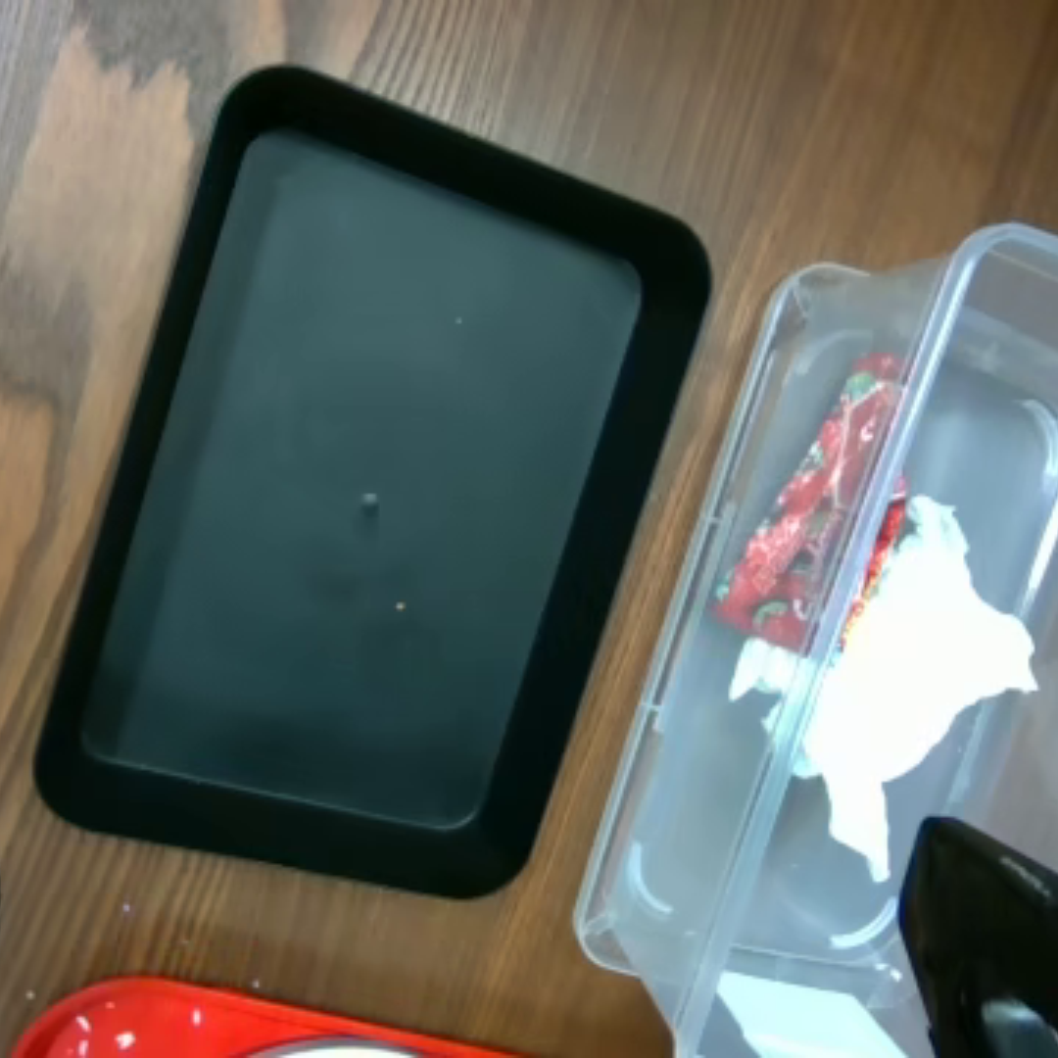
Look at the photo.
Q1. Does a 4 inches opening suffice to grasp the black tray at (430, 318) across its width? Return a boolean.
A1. False

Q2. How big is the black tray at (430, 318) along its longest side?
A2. 11.4 inches.

